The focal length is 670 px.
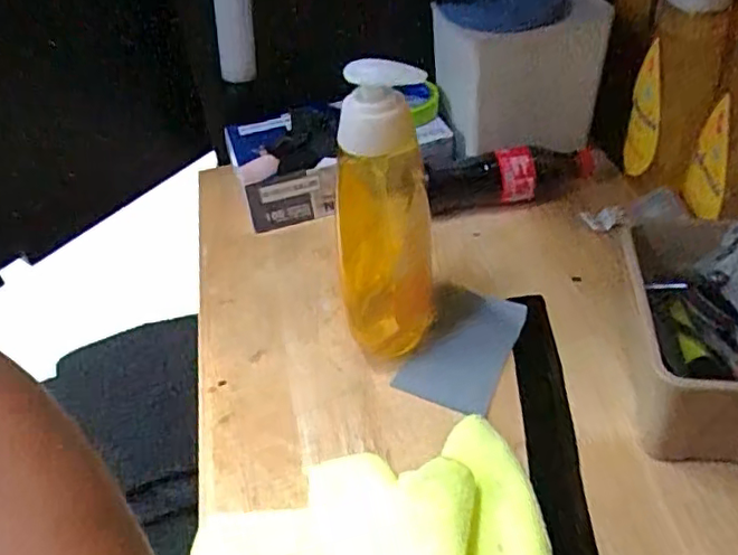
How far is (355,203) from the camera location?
48.1cm

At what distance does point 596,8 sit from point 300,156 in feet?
0.995

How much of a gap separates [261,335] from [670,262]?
33.4 cm

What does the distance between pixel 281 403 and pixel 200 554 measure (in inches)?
5.16

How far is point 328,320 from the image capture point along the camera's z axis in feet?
1.893

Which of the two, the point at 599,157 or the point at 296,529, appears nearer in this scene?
the point at 296,529

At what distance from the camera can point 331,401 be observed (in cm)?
51.5

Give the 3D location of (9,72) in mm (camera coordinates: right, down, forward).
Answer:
(-361, -206, 672)

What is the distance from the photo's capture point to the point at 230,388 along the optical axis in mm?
533

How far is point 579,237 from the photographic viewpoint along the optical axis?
2.020 feet

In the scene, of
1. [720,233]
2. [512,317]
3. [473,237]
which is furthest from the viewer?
[473,237]

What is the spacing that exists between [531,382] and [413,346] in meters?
0.101

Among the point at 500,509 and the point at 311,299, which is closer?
the point at 500,509

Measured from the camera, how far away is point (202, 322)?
0.591m

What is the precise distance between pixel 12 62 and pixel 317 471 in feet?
1.672

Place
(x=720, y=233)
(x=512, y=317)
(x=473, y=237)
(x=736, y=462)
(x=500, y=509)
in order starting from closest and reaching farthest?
1. (x=500, y=509)
2. (x=736, y=462)
3. (x=720, y=233)
4. (x=512, y=317)
5. (x=473, y=237)

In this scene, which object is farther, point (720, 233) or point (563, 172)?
point (563, 172)

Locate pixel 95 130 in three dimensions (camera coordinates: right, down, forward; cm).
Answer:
(-32.4, -17.4, 79.3)

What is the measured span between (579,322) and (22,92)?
59.5 centimetres

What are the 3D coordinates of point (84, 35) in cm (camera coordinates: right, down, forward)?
(-26.3, -22.3, 61.7)

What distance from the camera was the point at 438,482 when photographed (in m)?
0.386

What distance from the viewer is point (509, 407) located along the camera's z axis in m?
0.495

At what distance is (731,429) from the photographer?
41.7 centimetres
